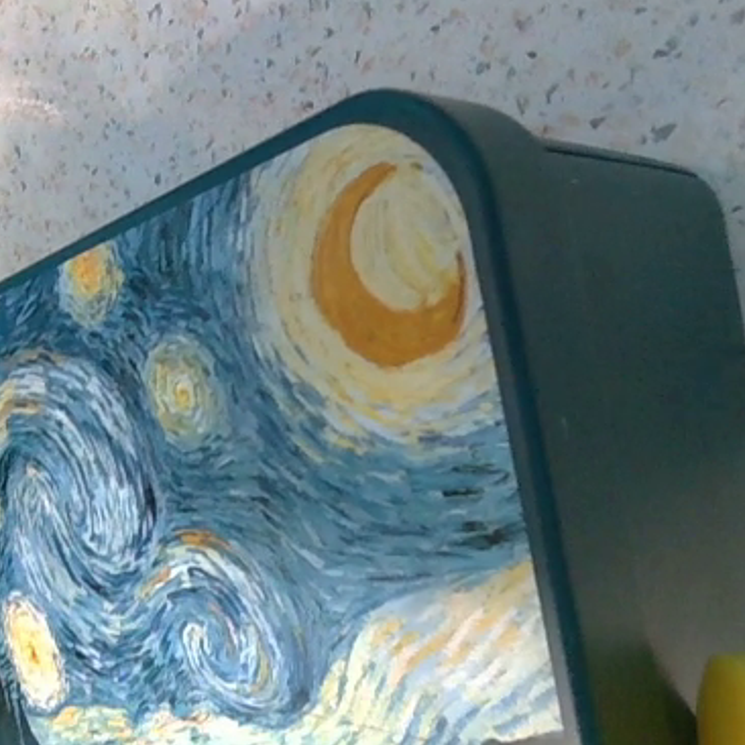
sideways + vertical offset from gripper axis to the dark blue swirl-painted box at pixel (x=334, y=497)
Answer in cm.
0.2 cm right / 2.3 cm up

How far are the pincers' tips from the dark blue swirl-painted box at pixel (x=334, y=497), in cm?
~2.4 cm

